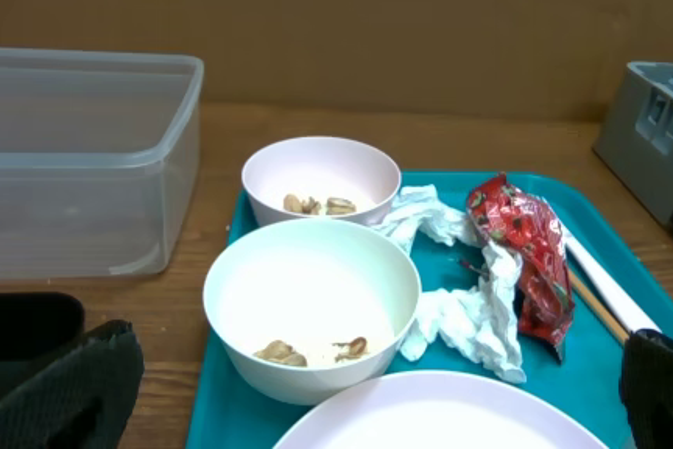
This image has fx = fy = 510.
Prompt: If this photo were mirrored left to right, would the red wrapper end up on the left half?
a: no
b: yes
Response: b

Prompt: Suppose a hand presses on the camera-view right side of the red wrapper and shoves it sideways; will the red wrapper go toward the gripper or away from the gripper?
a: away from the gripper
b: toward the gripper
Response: b

